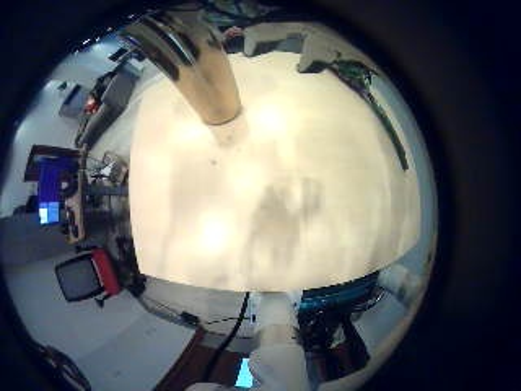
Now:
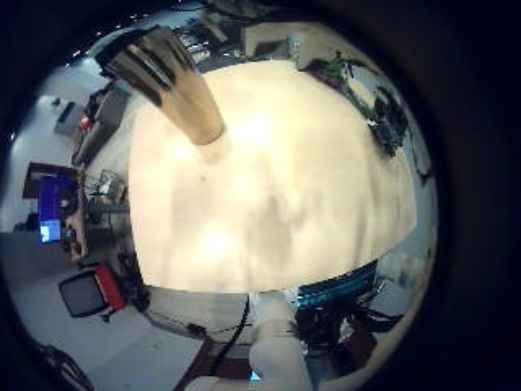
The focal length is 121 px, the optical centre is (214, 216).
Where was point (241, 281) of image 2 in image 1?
[243, 277]
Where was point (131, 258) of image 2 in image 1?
[128, 244]
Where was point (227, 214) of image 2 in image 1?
[234, 204]
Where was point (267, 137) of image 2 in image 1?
[284, 127]
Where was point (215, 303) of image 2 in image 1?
[212, 293]
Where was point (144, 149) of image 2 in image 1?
[149, 129]
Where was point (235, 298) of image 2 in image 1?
[230, 291]
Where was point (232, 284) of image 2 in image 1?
[232, 280]
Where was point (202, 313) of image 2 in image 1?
[197, 302]
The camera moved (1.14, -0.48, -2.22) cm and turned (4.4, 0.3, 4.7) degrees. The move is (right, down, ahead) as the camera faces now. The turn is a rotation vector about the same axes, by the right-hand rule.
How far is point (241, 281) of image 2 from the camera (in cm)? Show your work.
Match in image 1: (243, 277)
Lens distortion: small
With the camera's turn undone = (243, 277) rotated by (-4.4, -0.3, -4.7) degrees = (249, 286)
Parallax in x = 249 - 241 = 8 px, too small to triangulate
Depth ≈ 26.5 cm
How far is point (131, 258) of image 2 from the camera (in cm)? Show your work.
Match in image 1: (128, 244)
Lens distortion: too large to triangulate
Depth ≈ 135.2 cm
